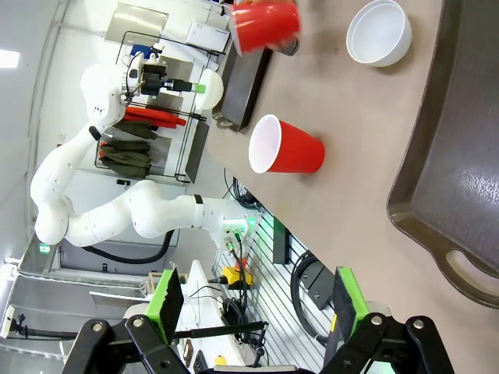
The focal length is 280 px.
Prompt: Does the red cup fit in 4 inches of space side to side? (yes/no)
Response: yes

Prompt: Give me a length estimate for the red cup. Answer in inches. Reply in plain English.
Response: Roughly 5.1 inches at its longest.

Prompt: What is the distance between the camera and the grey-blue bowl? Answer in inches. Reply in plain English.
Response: Depth: 14.6 inches.

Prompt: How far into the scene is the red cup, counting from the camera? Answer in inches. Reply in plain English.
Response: Close to 16.7 inches.

